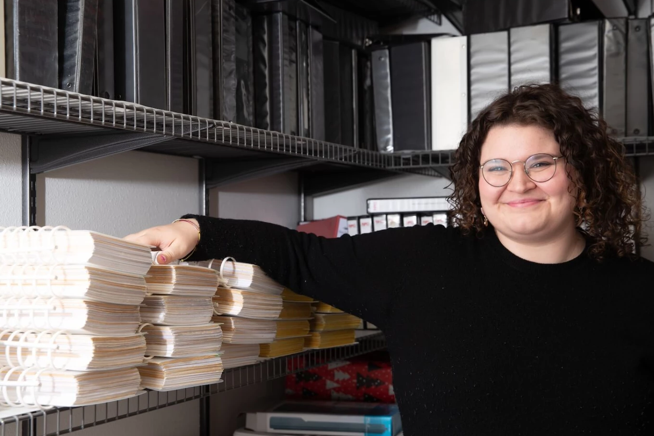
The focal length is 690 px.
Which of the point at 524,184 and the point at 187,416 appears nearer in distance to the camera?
the point at 524,184

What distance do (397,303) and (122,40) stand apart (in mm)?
636

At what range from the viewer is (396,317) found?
1.23m

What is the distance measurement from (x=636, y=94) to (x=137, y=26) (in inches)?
45.8

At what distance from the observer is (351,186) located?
2.06m

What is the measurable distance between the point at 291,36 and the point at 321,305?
1.96 ft

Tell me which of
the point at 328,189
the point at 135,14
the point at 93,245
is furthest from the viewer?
the point at 328,189

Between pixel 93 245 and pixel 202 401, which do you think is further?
pixel 202 401

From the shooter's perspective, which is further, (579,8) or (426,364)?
(579,8)

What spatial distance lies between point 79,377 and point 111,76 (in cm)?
46

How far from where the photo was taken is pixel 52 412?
2.86 feet

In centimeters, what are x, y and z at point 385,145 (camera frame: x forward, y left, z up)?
(184, -16, 19)

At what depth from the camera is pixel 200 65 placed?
1261 mm

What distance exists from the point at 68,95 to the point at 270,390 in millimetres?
1216

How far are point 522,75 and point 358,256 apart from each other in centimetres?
75

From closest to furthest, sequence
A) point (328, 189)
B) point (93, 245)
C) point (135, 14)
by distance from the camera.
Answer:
point (93, 245)
point (135, 14)
point (328, 189)

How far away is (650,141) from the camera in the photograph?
5.16 feet

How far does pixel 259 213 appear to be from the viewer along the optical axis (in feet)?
6.21

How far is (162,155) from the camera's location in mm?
1549

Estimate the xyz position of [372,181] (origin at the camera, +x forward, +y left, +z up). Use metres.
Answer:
(2.08, -0.14, 0.11)

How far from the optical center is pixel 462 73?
1.76m

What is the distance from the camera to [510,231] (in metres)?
1.18

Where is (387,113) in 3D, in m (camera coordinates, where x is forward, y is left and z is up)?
(1.83, -0.16, 0.28)
